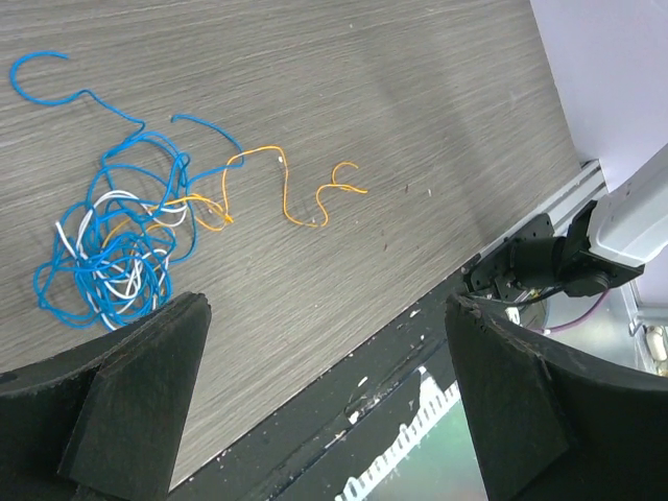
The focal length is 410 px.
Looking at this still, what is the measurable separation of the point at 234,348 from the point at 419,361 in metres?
0.21

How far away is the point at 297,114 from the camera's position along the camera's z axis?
376 millimetres

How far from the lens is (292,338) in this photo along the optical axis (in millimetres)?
357

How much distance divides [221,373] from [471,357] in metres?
0.25

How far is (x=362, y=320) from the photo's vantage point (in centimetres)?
39.9

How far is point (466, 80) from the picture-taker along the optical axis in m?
0.52

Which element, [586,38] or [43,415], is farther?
[586,38]

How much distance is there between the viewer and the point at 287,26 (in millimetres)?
376

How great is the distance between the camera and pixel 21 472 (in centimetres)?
6.3

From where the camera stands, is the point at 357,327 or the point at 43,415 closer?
the point at 43,415

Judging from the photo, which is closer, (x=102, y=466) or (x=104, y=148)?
(x=102, y=466)

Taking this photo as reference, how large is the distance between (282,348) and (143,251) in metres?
0.14

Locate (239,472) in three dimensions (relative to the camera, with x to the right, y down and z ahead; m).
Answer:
(-0.076, 0.174, 0.322)

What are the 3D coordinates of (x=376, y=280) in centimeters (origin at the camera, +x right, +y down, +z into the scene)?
(4.1, 2.8, 41.2)

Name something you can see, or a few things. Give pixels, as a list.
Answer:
- whitish strand (68,227)
- orange-yellow cable (285,194)

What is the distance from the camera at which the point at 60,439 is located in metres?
0.07

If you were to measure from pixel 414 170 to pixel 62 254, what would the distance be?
0.34 metres

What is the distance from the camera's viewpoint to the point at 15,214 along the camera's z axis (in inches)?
10.10
